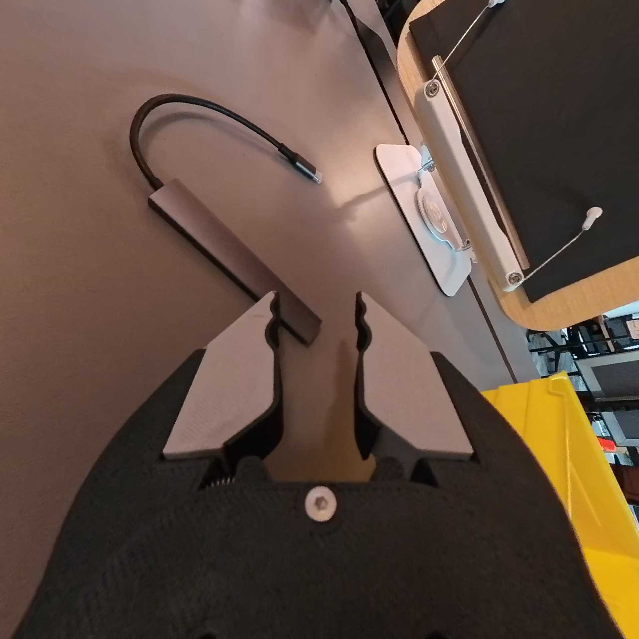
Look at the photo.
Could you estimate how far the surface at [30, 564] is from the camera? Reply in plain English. Seen from the camera, the surface at [30, 564] lies at a depth of 0.089 m.
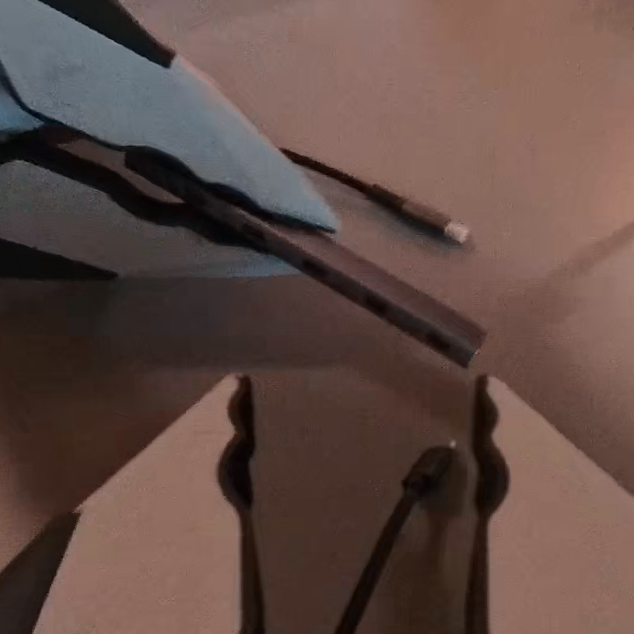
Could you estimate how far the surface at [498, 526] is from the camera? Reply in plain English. Seen from the camera, the surface at [498, 526] lies at a depth of 0.084 m.
